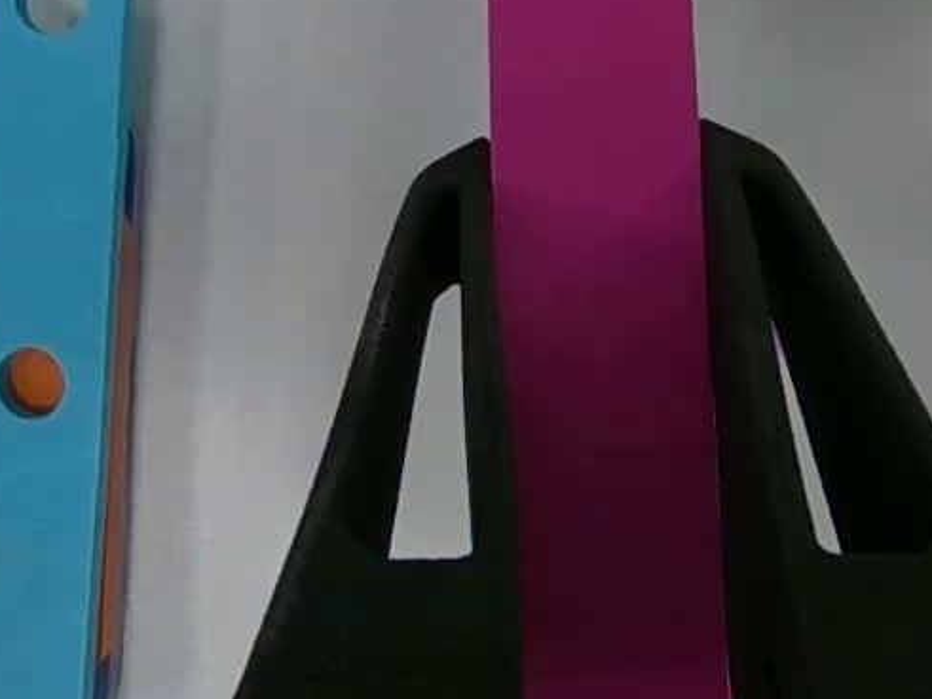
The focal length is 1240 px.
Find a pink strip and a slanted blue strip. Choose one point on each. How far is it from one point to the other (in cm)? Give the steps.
Pink strip: at (593, 69), depth ≈ 12.3 cm
Slanted blue strip: at (44, 170), depth ≈ 16.0 cm
Gap across the image ≈ 6.8 cm
Depth gap = 16.0 - 12.3 = 3.7 cm
Distance = √(gap across the image² + depth gap²) = √(6.8² + 3.7²) = 7.7 cm
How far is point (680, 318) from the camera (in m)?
0.12
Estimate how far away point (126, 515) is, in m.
0.17
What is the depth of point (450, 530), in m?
0.17
